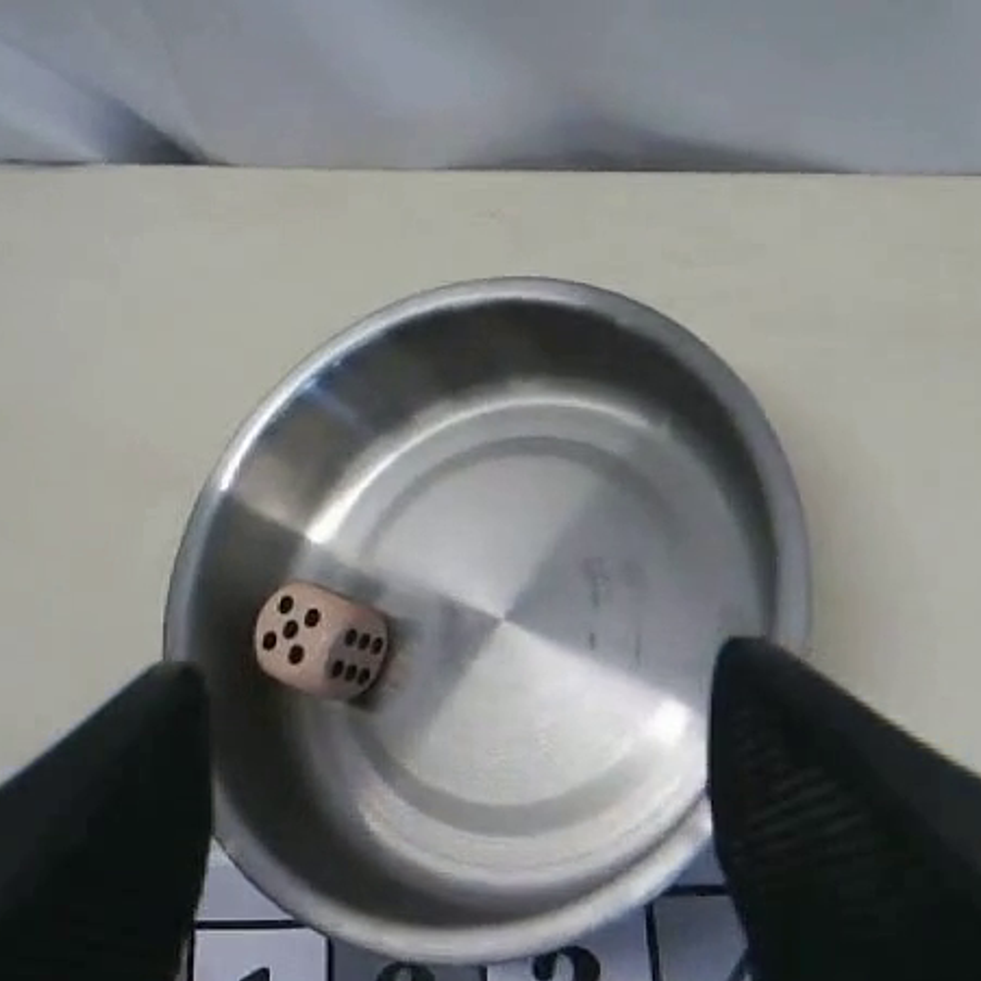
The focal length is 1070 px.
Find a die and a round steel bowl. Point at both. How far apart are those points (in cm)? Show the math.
Die: at (318, 640), depth ≈ 30.4 cm
Round steel bowl: at (520, 466), depth ≈ 32.9 cm
Difference in the image plane ≈ 7.8 cm
Depth difference = 32.9 - 30.4 = 2.5 cm
Distance = √(difference in the image plane² + depth difference²) = √(7.8² + 2.5²) = 8.2 cm
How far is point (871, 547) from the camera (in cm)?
27.8
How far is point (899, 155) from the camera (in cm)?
31.6
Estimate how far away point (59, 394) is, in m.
0.435
